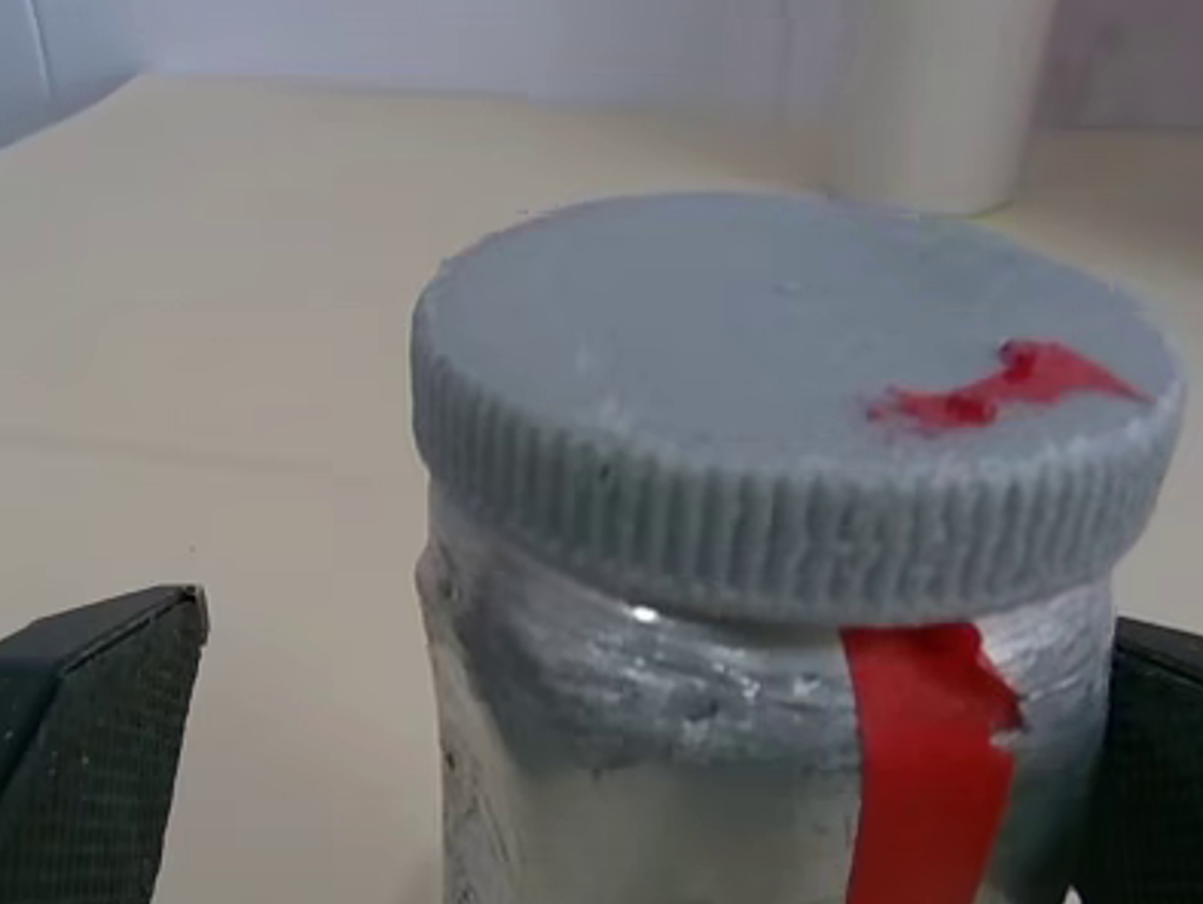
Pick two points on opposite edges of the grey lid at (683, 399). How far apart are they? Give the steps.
Real size: about 4.2 cm
Edges: (412, 376), (1173, 442)
Apparent size = sqrt((1173 - 412)^2 + (442 - 376)^2) = 764 px
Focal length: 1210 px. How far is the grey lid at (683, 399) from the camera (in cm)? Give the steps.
Distance = focal length * real size / apparent size = 1210 * 4.2 / 764 = 6.7 cm
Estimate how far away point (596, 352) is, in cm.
6.8
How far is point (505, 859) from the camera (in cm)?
7.7
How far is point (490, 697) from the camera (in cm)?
7.0
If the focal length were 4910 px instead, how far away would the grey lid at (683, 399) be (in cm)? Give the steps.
Distance = focal length * real size / apparent size = 4910 * 4.2 / 764 = 27.0 cm
